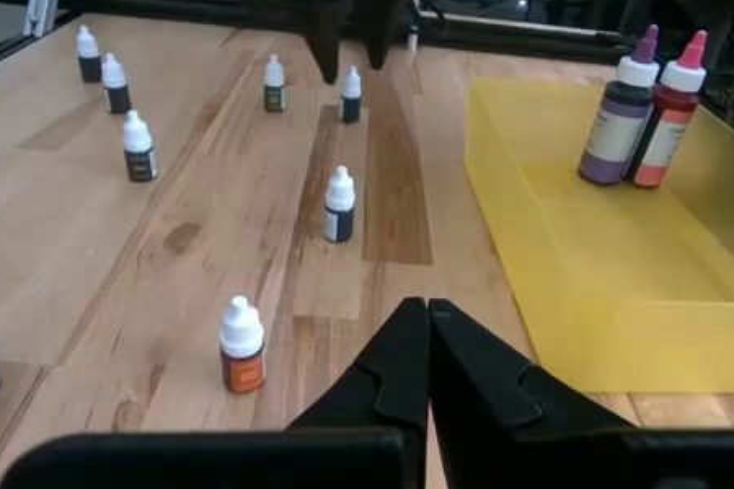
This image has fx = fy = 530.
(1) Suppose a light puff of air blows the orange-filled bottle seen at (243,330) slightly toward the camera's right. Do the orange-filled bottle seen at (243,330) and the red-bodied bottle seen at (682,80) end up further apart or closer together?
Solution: closer together
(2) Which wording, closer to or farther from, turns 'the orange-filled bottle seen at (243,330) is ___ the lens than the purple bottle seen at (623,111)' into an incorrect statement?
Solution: farther from
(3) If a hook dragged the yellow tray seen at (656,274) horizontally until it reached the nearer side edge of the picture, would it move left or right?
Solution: right
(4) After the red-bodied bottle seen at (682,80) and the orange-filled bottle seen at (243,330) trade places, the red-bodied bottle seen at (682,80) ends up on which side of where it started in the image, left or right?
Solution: left
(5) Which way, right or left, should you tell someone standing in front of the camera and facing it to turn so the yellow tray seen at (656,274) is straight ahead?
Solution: left
